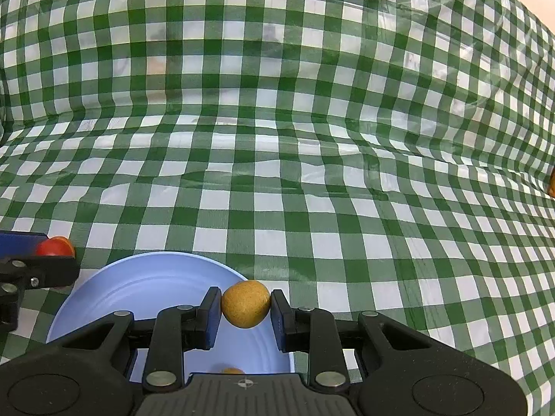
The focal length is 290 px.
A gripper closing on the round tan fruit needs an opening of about 2.4 centimeters.
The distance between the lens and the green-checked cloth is 35.4 centimeters.
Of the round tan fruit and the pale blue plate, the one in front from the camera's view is the round tan fruit.
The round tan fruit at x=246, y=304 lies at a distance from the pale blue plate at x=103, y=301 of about 16.7 centimeters.
